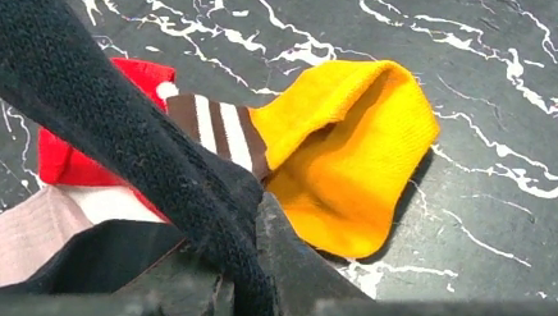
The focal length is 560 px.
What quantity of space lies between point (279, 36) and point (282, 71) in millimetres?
29

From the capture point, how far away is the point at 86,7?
1.397 feet

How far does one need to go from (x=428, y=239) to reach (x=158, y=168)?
0.868ft

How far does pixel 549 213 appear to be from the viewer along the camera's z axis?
12.41 inches

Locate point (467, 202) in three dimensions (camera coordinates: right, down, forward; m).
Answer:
(0.109, 0.025, 0.324)

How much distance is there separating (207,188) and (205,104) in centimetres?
24.5

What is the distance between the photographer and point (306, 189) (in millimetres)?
328

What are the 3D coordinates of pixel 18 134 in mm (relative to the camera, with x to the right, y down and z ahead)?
(-187, -17, 389)

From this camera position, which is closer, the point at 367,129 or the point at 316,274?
the point at 316,274

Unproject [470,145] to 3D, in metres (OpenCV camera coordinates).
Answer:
(0.115, -0.008, 0.337)

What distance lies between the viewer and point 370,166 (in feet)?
0.990

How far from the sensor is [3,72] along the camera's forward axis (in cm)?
6.4

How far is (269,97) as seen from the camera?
1.212 feet

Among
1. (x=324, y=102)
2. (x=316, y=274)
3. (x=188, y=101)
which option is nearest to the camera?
(x=316, y=274)

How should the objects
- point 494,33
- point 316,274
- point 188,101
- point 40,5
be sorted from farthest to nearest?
point 494,33 → point 188,101 → point 316,274 → point 40,5

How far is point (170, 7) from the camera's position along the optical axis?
1.351 ft

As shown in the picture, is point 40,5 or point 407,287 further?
point 407,287

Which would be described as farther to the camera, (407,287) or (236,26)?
(236,26)

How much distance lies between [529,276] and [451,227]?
0.047m

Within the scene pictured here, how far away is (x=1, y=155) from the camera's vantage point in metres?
0.385

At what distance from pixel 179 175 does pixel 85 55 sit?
0.92 inches

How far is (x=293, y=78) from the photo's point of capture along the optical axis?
0.372 meters
